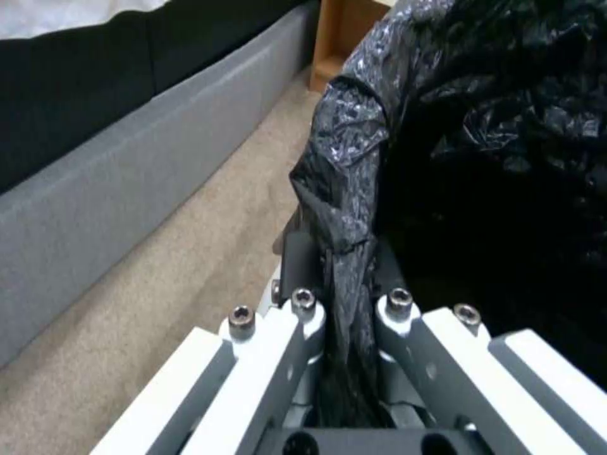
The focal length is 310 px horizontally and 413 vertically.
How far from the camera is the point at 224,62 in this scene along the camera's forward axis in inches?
27.72

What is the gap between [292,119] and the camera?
985 mm

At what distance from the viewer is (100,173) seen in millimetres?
460

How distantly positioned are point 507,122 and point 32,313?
22.48 inches

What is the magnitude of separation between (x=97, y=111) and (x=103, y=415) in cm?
32.1

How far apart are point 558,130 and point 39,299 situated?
586 millimetres

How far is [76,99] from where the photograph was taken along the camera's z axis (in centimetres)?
41.2

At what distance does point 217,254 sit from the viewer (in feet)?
2.00

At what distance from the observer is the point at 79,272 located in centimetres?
47.8

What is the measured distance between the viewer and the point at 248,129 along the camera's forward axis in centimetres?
85.3

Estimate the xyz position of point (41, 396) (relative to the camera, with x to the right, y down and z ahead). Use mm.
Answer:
(-353, 171, 412)

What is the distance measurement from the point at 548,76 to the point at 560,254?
83 mm

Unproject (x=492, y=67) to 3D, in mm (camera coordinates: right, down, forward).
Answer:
(96, -61, 157)

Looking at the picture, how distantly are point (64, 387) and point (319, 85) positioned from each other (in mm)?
984

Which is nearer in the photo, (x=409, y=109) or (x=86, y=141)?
(x=409, y=109)

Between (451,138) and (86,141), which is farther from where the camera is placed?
(86,141)

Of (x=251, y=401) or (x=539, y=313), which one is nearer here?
(x=251, y=401)

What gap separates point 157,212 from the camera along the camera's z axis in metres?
0.60

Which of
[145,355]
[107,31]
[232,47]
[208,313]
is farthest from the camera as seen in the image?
[232,47]

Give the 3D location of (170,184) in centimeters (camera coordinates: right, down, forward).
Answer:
(-26.5, -6.5, 61.3)

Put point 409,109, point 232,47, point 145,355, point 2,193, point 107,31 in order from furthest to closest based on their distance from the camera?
point 232,47, point 145,355, point 107,31, point 2,193, point 409,109

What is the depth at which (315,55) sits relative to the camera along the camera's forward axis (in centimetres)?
108.6

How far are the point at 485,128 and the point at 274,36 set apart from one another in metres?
0.82
